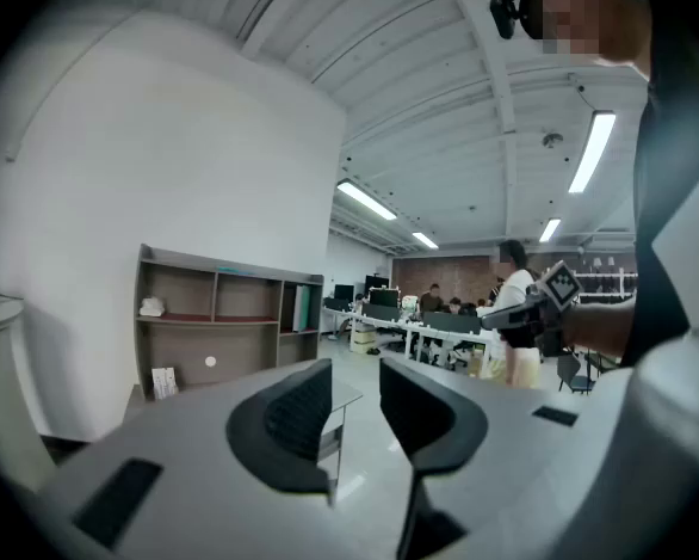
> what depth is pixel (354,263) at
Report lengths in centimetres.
About 505.9cm
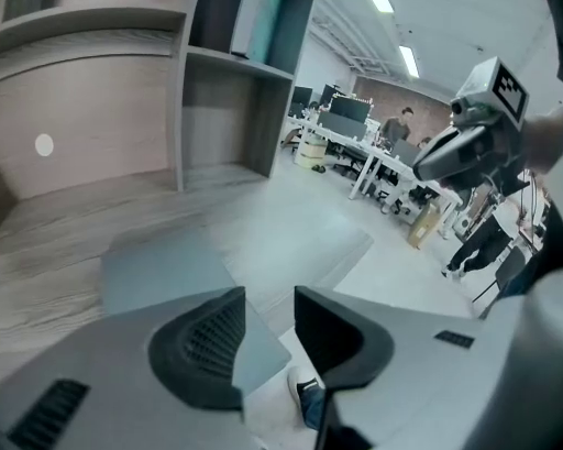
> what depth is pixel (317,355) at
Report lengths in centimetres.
About 9.0cm
